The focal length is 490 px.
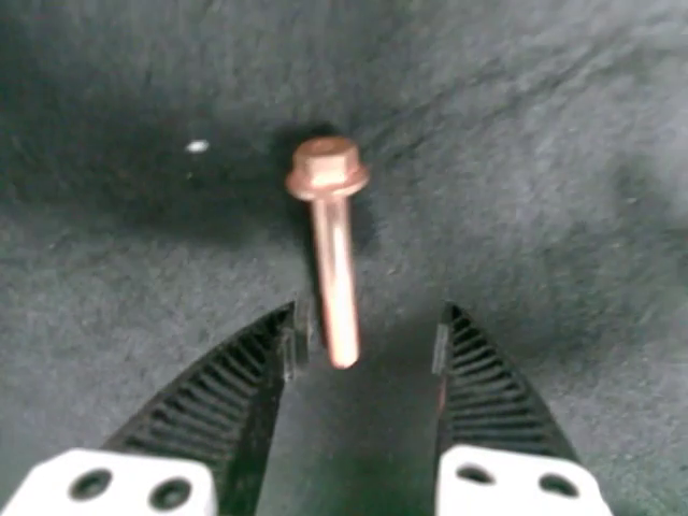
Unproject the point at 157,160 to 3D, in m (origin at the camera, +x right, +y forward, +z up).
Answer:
(-0.046, 0.129, 0.024)

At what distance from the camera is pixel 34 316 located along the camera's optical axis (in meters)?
0.161

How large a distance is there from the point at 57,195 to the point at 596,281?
0.502 ft

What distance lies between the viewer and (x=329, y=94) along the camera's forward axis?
0.117m

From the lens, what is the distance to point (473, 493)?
71mm

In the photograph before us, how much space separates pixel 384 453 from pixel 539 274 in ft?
0.305

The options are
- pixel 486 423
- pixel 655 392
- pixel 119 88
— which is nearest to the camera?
pixel 486 423

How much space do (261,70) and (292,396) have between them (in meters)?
0.111

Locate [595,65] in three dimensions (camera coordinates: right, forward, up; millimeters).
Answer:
(59, 110, 42)

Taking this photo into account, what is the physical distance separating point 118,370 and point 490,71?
0.495 feet

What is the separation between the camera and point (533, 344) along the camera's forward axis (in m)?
0.154

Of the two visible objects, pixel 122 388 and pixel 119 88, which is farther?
pixel 122 388

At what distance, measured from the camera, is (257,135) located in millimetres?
123

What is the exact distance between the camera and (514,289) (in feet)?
0.470

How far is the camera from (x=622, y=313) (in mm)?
145

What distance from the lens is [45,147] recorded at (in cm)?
12.9

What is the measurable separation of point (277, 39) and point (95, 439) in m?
0.168

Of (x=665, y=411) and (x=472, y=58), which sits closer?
(x=472, y=58)

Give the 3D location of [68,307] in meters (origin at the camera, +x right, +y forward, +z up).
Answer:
(-0.085, 0.158, -0.018)

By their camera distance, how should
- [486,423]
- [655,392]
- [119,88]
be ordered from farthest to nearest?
[655,392]
[119,88]
[486,423]

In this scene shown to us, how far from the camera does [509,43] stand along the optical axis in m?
0.109

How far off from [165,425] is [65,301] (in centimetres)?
9.2

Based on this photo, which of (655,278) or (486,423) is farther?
(655,278)
